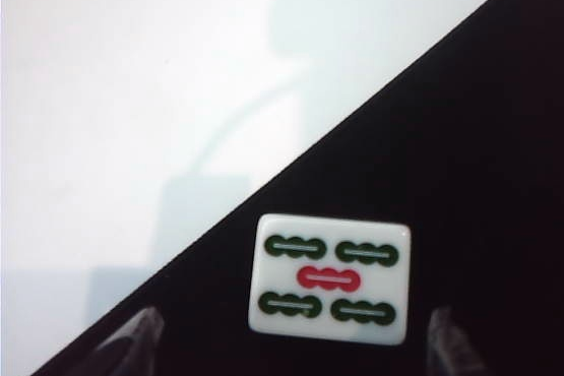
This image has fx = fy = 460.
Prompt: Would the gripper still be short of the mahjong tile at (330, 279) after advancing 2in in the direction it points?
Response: Nope.

